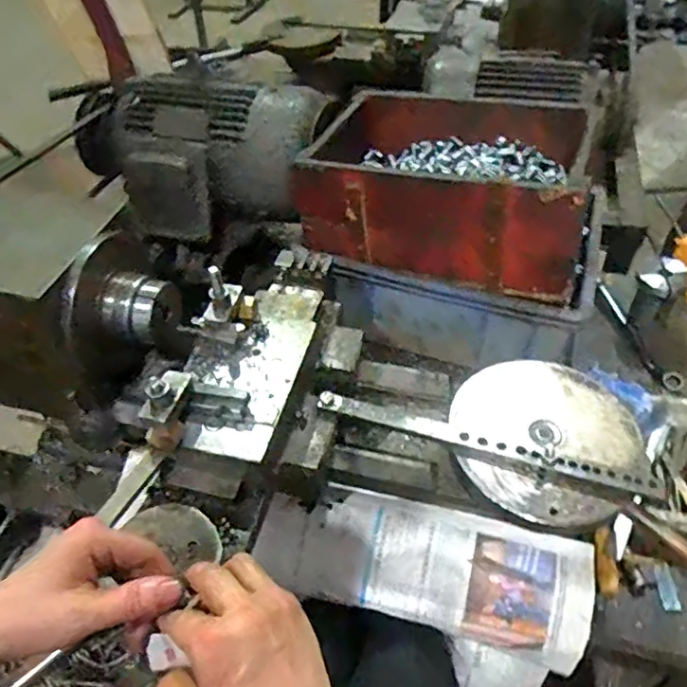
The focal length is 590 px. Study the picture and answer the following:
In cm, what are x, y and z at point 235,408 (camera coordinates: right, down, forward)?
(-9.9, 6.0, 53.8)

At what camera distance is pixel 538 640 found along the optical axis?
588 millimetres

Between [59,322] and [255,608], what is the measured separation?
1.329 feet

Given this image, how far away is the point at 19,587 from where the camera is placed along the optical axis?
33.1 centimetres

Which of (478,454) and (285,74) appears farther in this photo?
(285,74)

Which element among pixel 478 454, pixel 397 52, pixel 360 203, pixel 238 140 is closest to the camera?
pixel 478 454

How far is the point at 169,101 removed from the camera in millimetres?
826

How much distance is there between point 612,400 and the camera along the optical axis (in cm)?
62.3

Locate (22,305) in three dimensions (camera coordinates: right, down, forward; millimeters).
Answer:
(-314, -37, 572)

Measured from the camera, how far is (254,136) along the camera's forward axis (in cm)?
81.9

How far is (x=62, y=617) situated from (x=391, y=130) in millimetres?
845

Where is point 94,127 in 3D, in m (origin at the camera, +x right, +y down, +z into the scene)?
(-0.373, -0.324, 0.879)

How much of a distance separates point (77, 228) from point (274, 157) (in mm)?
285

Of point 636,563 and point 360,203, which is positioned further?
point 360,203

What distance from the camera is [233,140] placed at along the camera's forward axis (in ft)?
2.727

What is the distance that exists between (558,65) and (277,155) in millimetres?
531

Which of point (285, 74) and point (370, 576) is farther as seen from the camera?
point (285, 74)

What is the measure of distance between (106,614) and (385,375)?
0.405m

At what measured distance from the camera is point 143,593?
0.337m

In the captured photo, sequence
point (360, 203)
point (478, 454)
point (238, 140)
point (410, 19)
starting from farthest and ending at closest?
point (410, 19) → point (238, 140) → point (360, 203) → point (478, 454)

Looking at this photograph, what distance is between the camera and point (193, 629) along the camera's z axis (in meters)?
0.304

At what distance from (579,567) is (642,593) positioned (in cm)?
8.0

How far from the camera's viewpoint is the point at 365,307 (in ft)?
2.702
